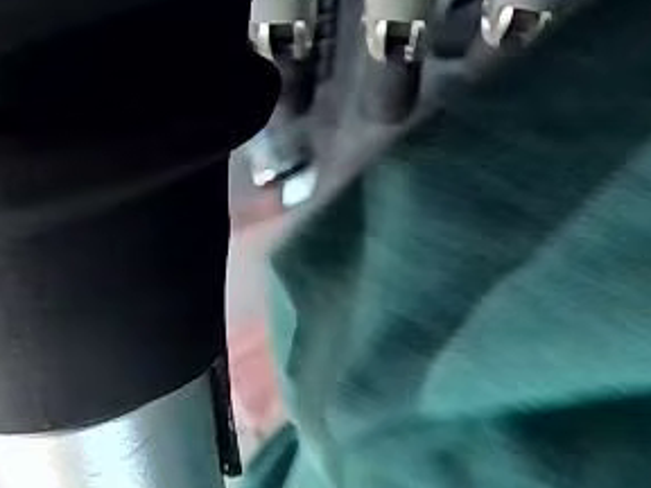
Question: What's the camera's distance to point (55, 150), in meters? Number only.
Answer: 0.060

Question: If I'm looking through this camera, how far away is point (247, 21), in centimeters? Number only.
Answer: 7.2

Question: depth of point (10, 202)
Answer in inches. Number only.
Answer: 2.4

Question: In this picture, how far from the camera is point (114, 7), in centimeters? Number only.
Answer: 5.9

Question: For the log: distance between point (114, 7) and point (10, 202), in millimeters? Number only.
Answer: 19

